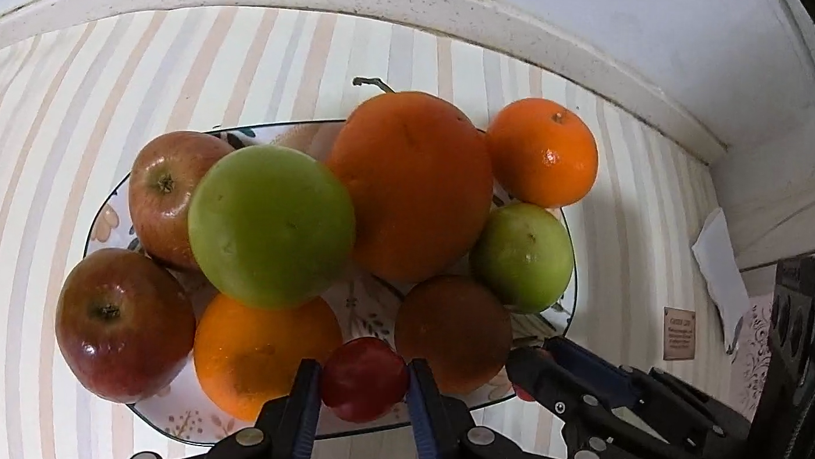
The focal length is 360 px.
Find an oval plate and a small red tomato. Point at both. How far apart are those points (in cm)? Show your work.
Oval plate: at (363, 302), depth ≈ 18.8 cm
Small red tomato: at (366, 378), depth ≈ 11.2 cm
Gap in the image plane ≈ 1.9 cm
Depth gap = 18.8 − 11.2 = 7.6 cm
Distance = √(gap in the image plane² + depth gap²) = √(1.9² + 7.6²) = 7.8 cm
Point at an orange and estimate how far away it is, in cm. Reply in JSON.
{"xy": [544, 152], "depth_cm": 14.6}
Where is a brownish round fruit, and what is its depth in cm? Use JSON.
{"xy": [450, 322], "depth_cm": 14.2}
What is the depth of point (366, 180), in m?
0.128
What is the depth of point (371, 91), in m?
0.221
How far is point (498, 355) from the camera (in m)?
0.149
